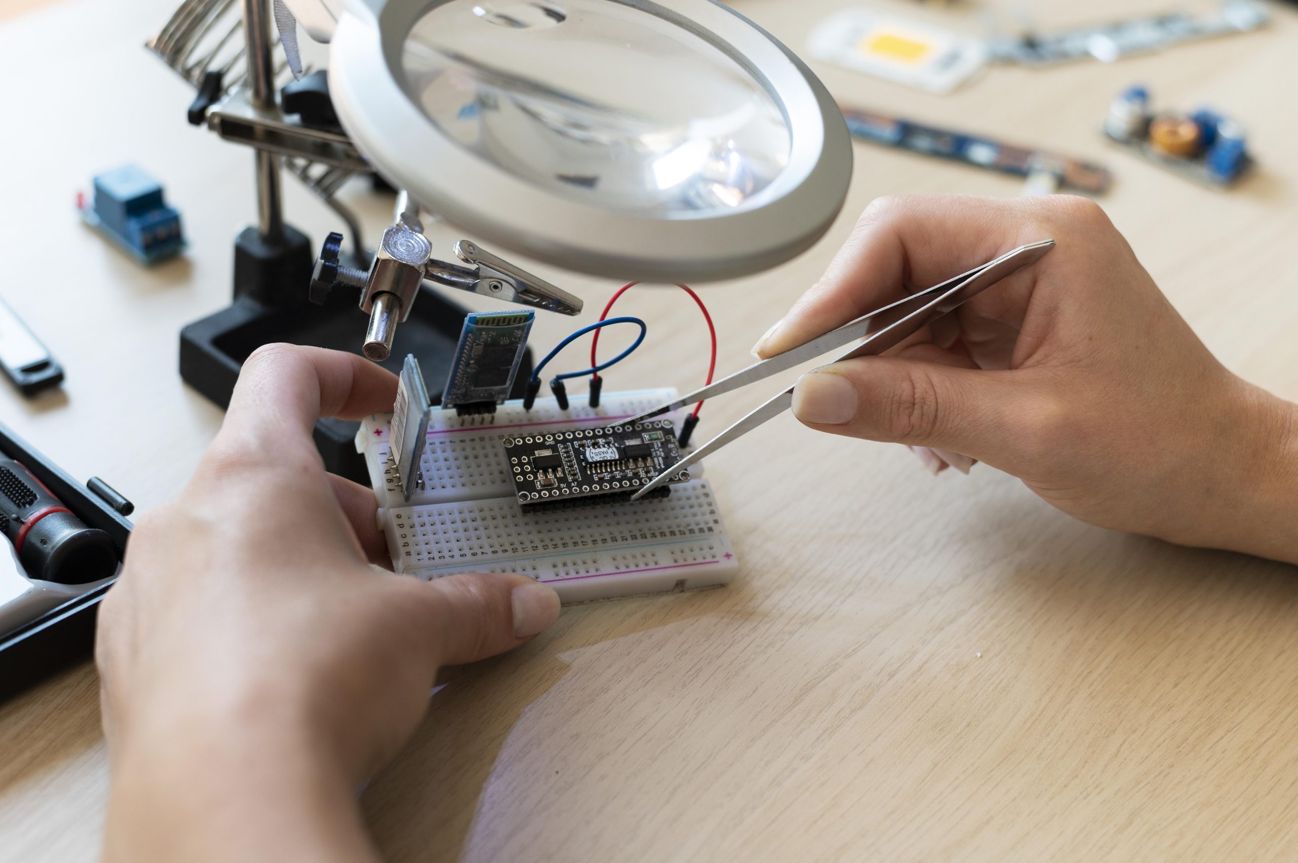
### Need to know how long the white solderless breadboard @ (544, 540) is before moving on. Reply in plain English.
I make the white solderless breadboard @ (544, 540) about 90 mm.

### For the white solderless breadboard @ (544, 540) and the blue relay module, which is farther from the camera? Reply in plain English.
Farther: the blue relay module

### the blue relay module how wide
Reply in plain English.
Around 21 mm across.

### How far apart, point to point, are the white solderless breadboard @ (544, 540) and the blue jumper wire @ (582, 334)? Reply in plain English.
About 68 mm, straight-line.

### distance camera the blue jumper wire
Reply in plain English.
Looks like 416 mm.

